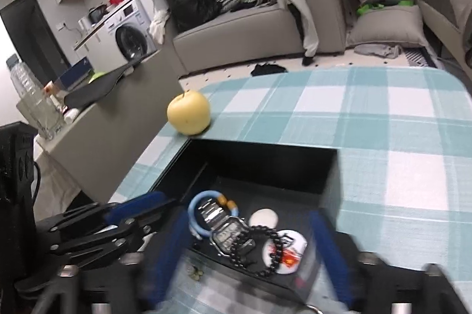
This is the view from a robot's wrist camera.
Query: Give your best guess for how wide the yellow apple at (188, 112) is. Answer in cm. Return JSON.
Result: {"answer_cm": 7.3}
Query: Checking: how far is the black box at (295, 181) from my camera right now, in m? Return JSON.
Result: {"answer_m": 0.241}
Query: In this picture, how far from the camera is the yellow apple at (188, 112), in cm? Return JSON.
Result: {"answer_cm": 36.7}
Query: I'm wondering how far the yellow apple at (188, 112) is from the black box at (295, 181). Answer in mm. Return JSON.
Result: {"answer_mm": 215}
